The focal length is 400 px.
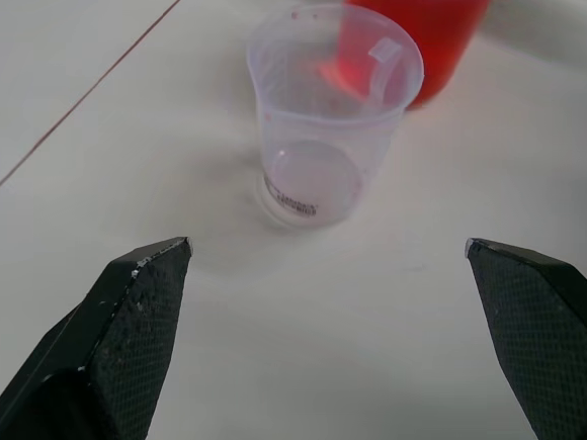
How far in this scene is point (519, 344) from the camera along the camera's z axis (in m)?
0.079

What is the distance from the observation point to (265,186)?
23.3 cm

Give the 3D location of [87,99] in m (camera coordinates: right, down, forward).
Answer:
(-0.136, -0.080, 0.260)

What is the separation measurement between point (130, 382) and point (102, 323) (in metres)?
0.012

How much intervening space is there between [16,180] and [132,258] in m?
0.203

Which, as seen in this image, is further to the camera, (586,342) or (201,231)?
(201,231)

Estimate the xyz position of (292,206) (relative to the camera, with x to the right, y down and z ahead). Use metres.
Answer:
(0.000, -0.007, 0.214)

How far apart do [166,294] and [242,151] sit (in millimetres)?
171

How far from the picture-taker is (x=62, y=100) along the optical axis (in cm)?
25.8

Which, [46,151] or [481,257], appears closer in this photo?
[481,257]

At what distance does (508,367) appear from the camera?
0.083m

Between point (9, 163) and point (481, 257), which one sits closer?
point (481, 257)

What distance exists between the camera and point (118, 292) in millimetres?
66

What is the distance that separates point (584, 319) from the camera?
0.202 ft

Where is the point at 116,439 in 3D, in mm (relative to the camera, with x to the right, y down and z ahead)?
(-28, 34, 61)

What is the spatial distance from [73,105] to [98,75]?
30 mm

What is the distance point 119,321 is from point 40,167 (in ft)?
0.706

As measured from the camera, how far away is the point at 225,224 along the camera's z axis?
8.69 inches

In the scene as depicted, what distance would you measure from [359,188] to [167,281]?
0.160 metres

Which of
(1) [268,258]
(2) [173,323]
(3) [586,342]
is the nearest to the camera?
(3) [586,342]

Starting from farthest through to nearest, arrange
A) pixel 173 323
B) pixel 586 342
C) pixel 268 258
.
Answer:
pixel 268 258 > pixel 173 323 > pixel 586 342

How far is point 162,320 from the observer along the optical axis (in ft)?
0.260

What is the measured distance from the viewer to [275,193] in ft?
0.710
